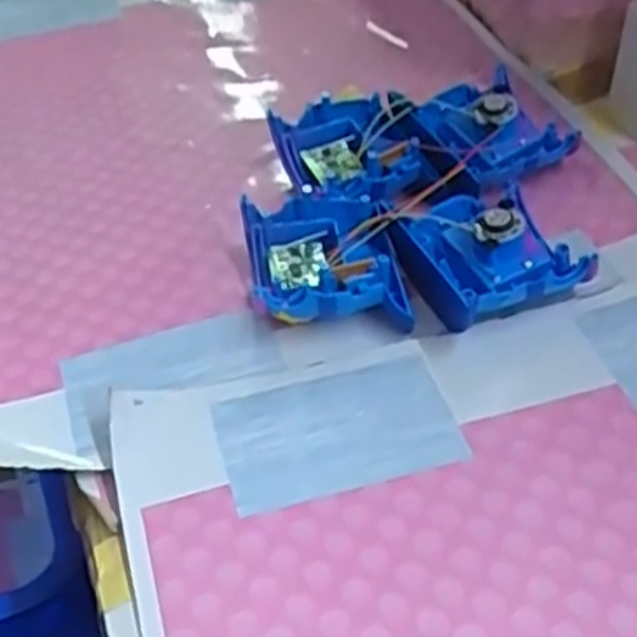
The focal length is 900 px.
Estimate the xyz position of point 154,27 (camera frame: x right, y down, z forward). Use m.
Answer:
(-0.134, -0.237, 0.760)

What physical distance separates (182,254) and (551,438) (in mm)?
237

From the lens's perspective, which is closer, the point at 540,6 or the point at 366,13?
the point at 540,6

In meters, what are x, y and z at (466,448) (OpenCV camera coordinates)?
(0.068, 0.059, 0.409)

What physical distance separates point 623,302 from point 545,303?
41 millimetres

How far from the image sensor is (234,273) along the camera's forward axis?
20.20 inches

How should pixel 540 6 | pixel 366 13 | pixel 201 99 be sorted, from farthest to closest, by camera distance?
pixel 366 13 → pixel 201 99 → pixel 540 6

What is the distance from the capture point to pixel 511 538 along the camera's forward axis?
37.2cm

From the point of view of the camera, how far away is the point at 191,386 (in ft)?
1.46

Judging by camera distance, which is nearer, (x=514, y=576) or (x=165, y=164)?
(x=514, y=576)

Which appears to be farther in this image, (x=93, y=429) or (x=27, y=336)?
(x=27, y=336)

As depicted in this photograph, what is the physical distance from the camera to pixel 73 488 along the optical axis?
41.0cm

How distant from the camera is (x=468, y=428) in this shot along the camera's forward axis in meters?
0.42

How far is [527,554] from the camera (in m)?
0.37

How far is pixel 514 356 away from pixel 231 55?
397 mm

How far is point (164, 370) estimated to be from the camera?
0.46 m

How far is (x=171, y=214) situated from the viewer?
55.9cm

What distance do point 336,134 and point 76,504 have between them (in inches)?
11.25

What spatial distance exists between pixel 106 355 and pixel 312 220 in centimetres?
13.2

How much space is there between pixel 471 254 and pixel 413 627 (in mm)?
211

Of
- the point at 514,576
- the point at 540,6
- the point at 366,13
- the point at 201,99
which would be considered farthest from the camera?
the point at 366,13

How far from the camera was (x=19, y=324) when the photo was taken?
495 millimetres

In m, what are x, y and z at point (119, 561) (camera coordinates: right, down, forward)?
(-0.085, 0.104, 0.383)
